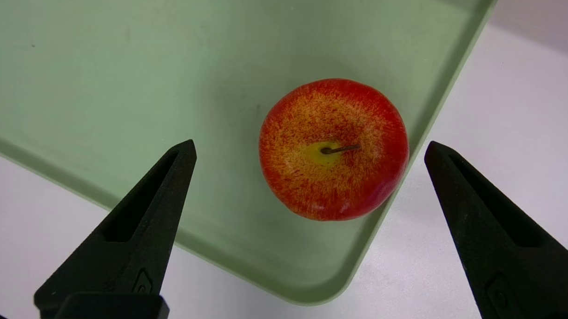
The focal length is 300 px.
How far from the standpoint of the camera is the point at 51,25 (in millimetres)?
230

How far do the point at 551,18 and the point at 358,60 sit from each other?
0.121 meters

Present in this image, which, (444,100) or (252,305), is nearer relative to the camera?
(444,100)

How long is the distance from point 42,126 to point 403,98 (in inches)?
10.83

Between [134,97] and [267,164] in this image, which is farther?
[134,97]

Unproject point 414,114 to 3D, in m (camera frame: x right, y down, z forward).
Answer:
(0.088, -0.030, 0.203)

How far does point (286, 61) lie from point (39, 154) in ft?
0.693

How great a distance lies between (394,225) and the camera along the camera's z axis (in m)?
0.212

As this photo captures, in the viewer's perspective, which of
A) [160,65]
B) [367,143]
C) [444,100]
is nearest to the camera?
[367,143]

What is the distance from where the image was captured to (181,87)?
0.726ft

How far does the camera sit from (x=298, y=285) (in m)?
0.223

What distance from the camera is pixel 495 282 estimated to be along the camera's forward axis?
0.076m

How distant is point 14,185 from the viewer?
247 mm

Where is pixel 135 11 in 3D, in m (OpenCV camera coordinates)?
(-0.109, -0.109, 0.221)

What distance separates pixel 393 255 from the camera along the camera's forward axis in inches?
8.41

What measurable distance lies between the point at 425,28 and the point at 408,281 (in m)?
0.175

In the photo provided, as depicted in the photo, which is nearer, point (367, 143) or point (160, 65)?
point (367, 143)

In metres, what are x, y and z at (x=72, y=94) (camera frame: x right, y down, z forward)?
(-0.164, -0.051, 0.233)

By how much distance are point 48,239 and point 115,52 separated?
0.541ft

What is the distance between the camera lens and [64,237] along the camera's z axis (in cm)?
24.5

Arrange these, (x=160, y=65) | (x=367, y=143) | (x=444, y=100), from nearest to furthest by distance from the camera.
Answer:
(x=367, y=143), (x=444, y=100), (x=160, y=65)

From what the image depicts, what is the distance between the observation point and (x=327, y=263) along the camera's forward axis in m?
0.219
